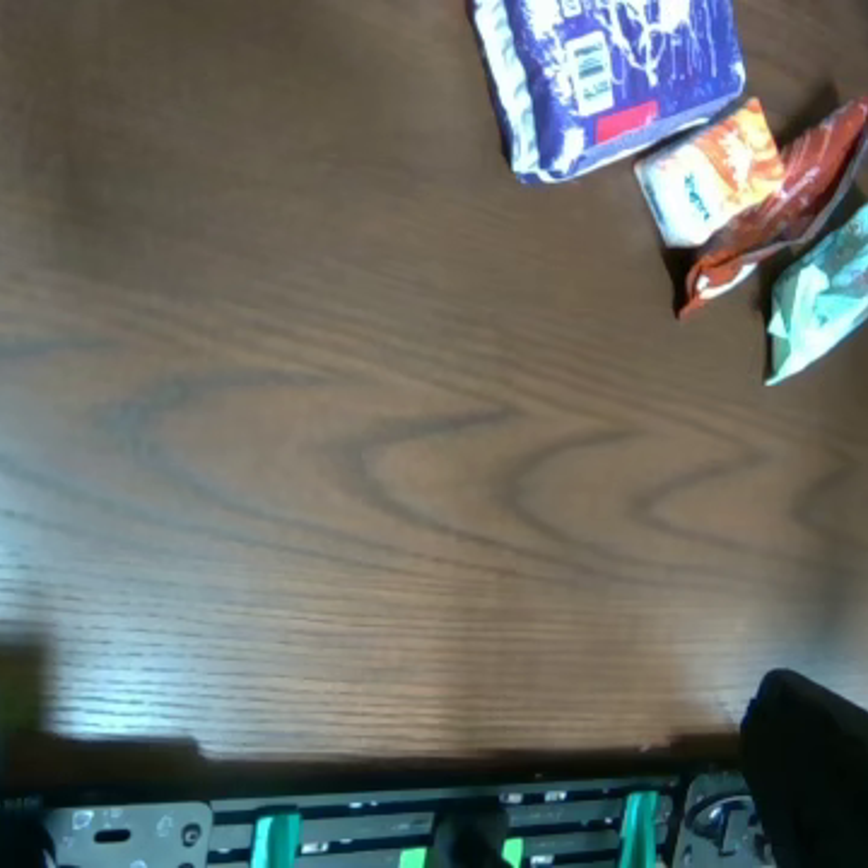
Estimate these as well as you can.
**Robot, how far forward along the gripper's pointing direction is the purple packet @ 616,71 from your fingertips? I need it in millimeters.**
338 mm

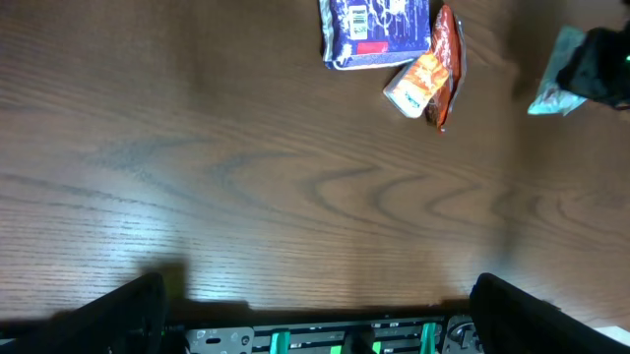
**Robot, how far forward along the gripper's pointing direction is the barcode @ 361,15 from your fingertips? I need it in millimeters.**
309 mm

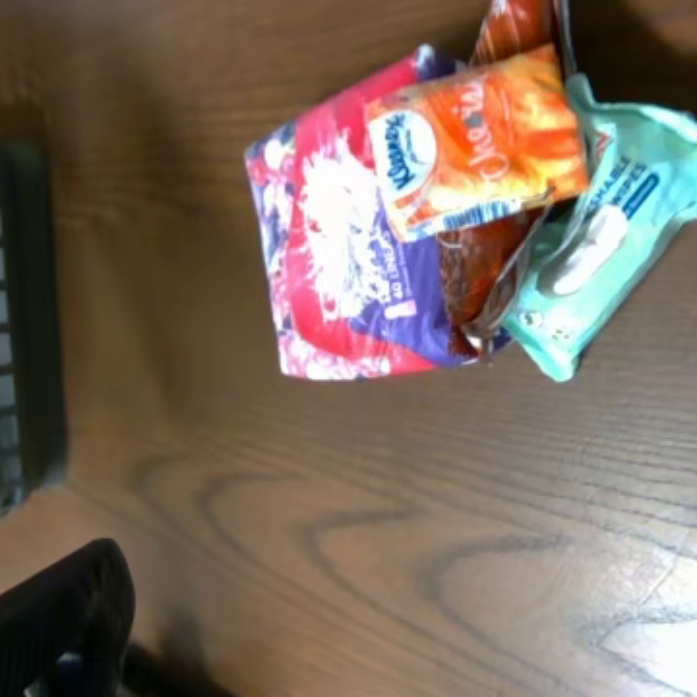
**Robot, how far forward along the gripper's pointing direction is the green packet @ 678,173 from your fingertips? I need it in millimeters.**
153 mm

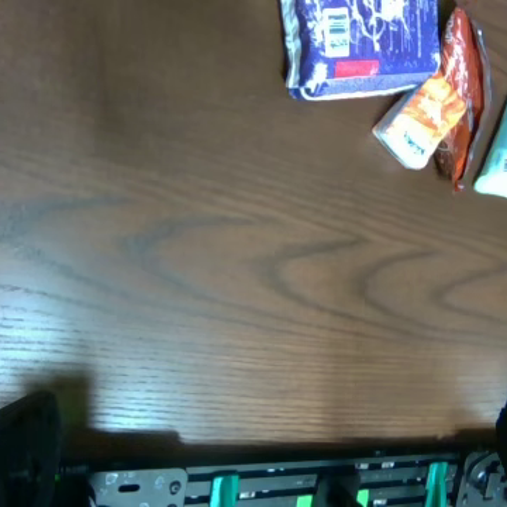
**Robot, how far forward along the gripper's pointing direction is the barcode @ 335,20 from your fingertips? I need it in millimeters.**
309 mm

